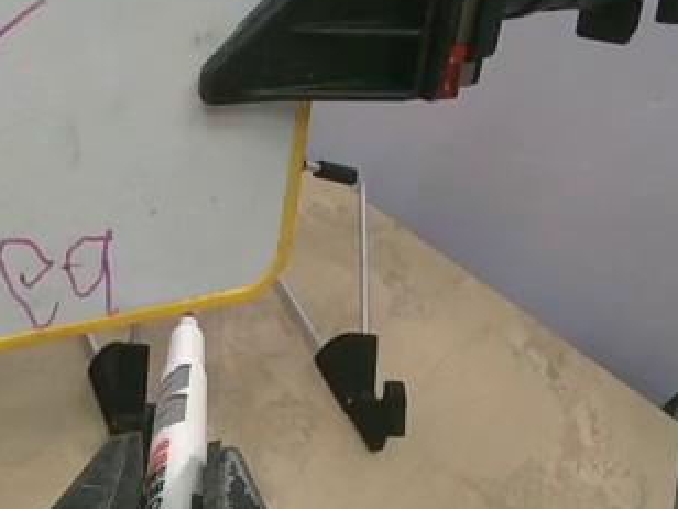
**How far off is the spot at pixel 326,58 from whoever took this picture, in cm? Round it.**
31 centimetres

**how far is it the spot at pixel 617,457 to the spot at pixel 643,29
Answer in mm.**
298 millimetres

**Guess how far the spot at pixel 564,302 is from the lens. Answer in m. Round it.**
0.74 metres

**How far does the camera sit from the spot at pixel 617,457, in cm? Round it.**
60 centimetres

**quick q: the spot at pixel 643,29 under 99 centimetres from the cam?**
Yes

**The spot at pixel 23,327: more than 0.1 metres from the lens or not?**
Yes

